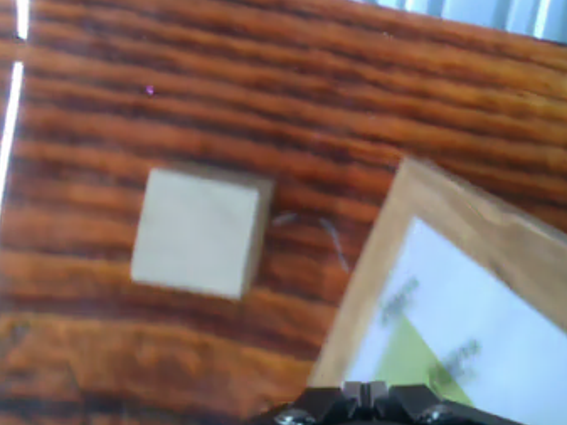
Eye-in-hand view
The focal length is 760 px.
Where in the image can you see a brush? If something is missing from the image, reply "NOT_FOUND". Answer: NOT_FOUND
